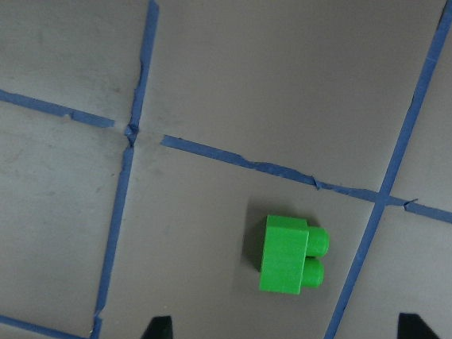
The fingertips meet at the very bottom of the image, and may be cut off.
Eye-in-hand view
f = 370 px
[INFO] the green block horizontal side vs hand: Right
[INFO] fingertips to the green block along approach axis: 16.0 centimeters
